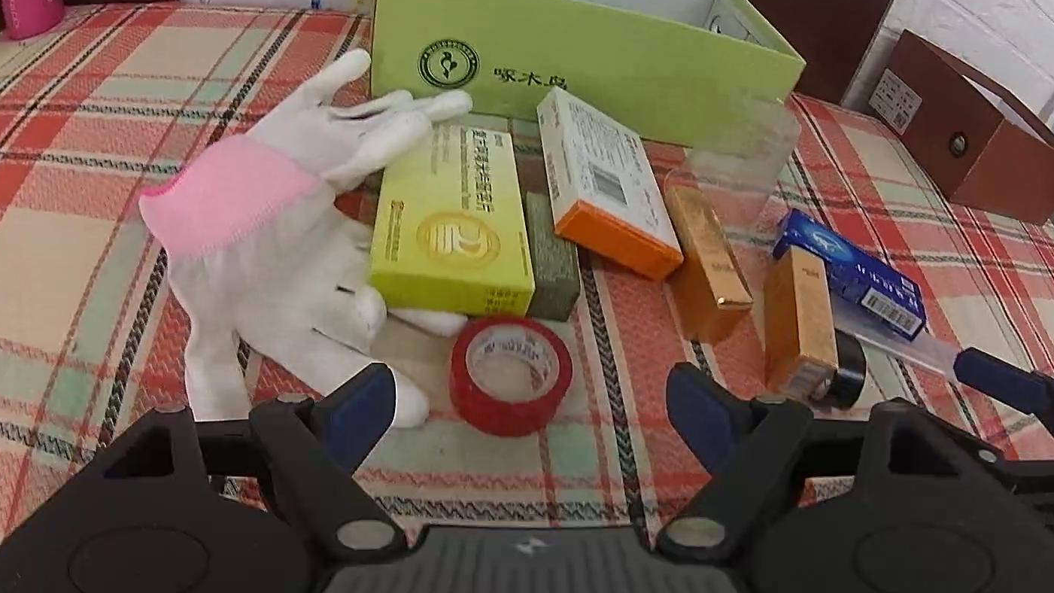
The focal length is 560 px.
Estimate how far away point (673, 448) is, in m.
0.217
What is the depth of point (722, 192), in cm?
31.0
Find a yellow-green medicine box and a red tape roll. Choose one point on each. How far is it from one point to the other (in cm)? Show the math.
Yellow-green medicine box: at (451, 247), depth ≈ 23.1 cm
Red tape roll: at (522, 339), depth ≈ 22.5 cm
Gap across the image ≈ 4.7 cm
Depth gap = 23.1 - 22.5 = 0.6 cm
Distance = √(gap across the image² + depth gap²) = √(4.7² + 0.6²) = 4.7 cm
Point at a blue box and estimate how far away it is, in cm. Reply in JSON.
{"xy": [865, 281], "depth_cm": 28.8}
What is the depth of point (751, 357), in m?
0.266
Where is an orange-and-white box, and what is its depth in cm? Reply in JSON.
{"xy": [605, 199], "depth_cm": 26.2}
